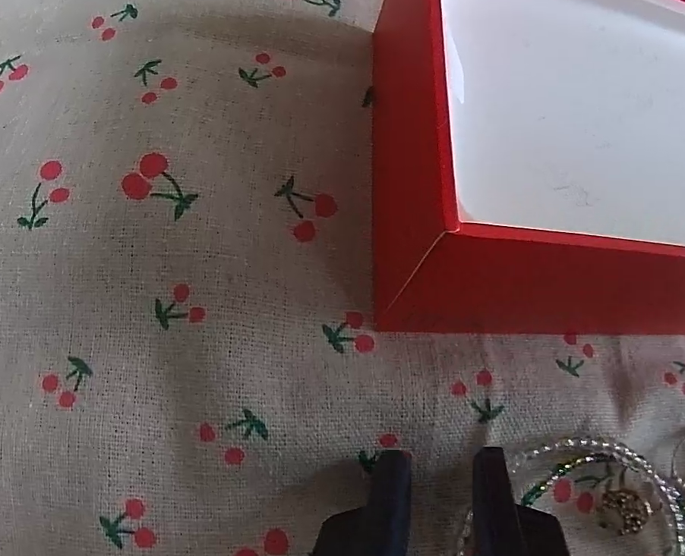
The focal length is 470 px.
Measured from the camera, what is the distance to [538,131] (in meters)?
0.111

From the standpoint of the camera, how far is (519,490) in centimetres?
11.9

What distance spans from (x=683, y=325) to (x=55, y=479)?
0.516 feet

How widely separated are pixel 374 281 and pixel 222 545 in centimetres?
6.7

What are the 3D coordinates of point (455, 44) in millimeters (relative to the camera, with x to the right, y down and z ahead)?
(23, -52, 115)

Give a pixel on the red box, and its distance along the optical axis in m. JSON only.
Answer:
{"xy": [639, 296], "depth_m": 0.102}

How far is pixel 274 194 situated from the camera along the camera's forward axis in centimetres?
13.4

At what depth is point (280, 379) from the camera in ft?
0.394

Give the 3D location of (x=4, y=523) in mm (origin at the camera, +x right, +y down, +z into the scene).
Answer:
(-80, 52, 101)

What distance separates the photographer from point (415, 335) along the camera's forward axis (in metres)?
0.128

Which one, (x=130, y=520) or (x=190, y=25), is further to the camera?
(x=190, y=25)

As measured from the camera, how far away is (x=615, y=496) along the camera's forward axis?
12.1 cm

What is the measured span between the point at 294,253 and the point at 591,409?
83mm

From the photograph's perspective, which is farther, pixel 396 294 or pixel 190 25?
pixel 190 25

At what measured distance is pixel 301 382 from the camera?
121mm

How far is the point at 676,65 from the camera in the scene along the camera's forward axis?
0.412 feet

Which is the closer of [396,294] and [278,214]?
[396,294]

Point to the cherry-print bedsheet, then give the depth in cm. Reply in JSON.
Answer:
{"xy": [69, 258], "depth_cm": 12.1}

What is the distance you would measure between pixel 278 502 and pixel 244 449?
0.043 ft

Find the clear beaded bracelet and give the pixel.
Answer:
[608,455]
